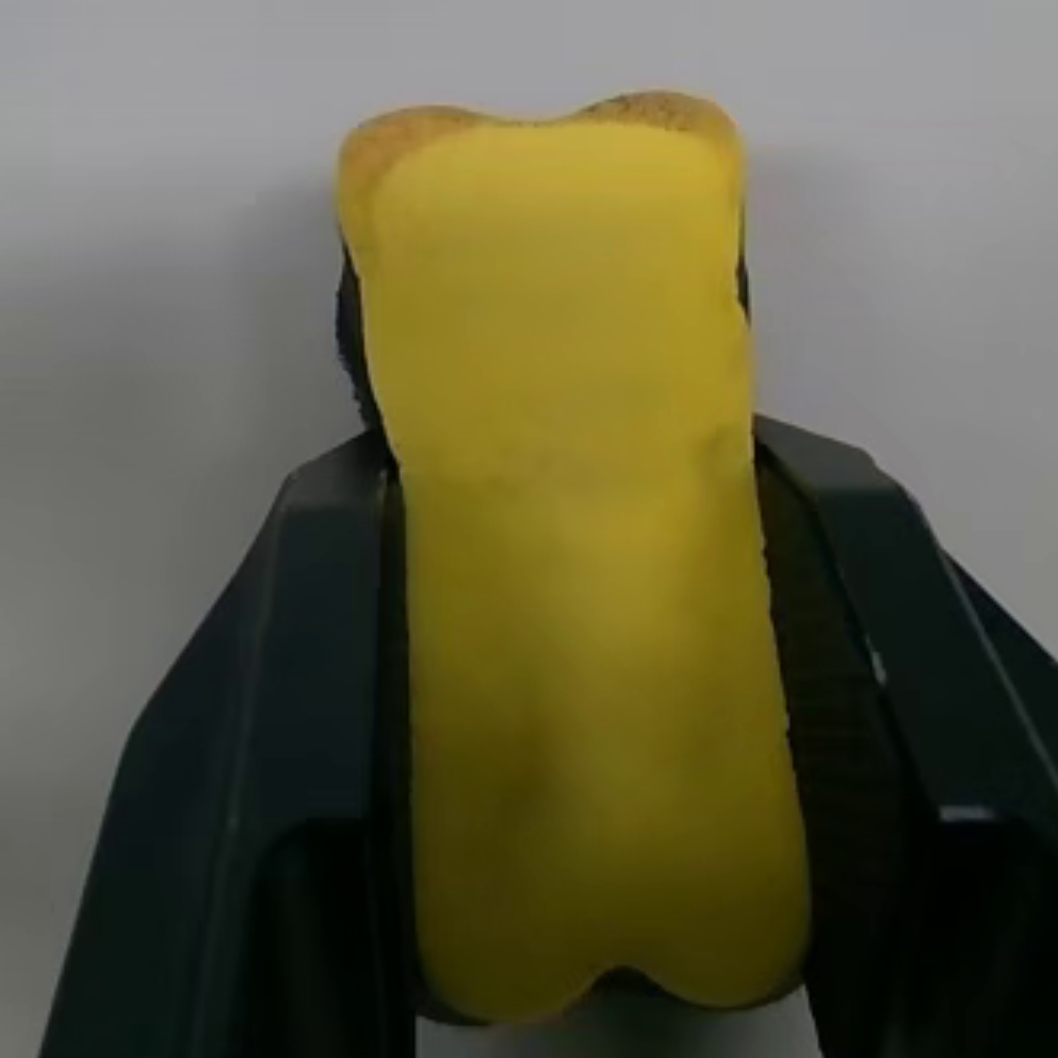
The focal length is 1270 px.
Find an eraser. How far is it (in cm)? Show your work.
Pixel: (570, 554)
Opposite edges: (535, 121), (612, 968)
Size in pixels = sqrt((612 - 535)^2 + (968 - 121)^2) = 850 px
Real size ≈ 5.7 cm
Distance = focal length * real size / size in pixels = 1270 * 5.7 / 850 = 8.5 cm
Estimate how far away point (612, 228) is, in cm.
9.0
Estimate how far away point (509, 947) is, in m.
0.075
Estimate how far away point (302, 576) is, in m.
0.074
